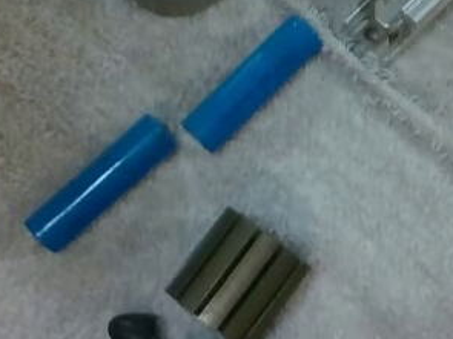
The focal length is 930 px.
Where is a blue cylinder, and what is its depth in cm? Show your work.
Pixel: (148, 143)
Opposite edges: (37, 240), (165, 128)
Apparent size = √((165 − 37)² + (240 − 128)²) = 170 px
True size ≈ 6.5 cm
Distance from the camera = focal length × true size ÷ apparent size = 930 × 6.5 ÷ 170 = 35.6 cm
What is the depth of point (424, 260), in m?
0.376
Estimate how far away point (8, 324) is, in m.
0.368
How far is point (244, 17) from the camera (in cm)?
39.1
